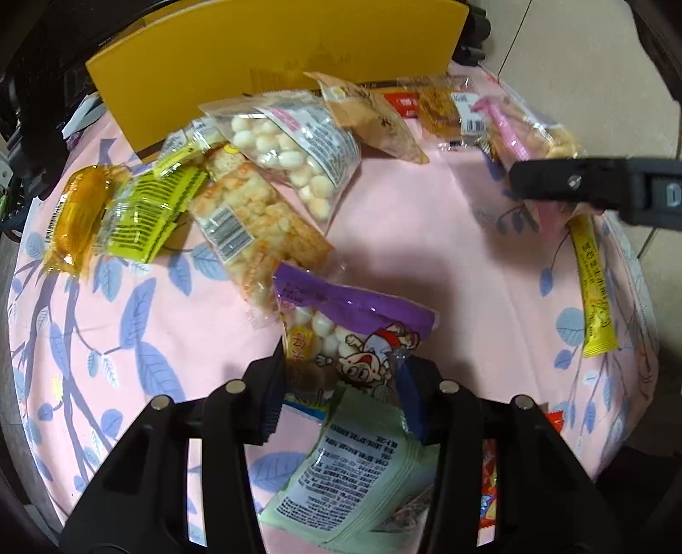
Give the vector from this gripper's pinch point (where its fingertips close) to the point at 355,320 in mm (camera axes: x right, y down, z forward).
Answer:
(6, -16, -32)

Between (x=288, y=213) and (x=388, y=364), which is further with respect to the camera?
(x=288, y=213)

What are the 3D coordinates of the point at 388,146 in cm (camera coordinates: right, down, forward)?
(3.4, -8.6, 16.6)

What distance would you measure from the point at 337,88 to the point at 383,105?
0.043 metres

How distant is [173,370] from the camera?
12.2 cm

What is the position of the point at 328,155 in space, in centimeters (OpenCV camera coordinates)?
(-0.6, -6.1, 13.0)

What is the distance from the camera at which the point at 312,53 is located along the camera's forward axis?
15.4 cm

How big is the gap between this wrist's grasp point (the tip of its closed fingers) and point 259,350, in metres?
0.044

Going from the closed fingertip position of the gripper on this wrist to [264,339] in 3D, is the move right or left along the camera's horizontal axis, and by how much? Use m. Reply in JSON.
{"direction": "left", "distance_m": 0.041}

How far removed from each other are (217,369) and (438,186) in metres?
0.191

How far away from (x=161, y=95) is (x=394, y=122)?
0.584 ft

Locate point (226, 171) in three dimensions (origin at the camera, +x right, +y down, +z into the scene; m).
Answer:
(-0.075, -0.065, 0.153)

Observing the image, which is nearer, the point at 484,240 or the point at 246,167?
the point at 246,167

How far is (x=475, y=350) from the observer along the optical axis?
137 millimetres

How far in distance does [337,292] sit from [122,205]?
17.0 centimetres

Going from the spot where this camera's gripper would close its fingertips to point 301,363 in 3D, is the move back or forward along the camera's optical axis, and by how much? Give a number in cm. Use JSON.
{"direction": "back", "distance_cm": 3.2}

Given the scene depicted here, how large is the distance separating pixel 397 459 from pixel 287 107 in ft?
0.610

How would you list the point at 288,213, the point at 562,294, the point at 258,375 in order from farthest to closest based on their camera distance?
1. the point at 562,294
2. the point at 288,213
3. the point at 258,375

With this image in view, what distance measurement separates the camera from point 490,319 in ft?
0.474

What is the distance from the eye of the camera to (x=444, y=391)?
7.1 centimetres

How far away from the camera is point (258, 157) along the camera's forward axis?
0.441 feet

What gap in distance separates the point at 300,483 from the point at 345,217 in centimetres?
15.0

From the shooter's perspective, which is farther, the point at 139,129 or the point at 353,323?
the point at 139,129

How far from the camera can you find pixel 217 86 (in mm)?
147

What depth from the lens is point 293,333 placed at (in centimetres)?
9.8

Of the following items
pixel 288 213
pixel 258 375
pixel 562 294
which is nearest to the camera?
pixel 258 375

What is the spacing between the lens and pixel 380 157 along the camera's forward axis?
0.186 meters
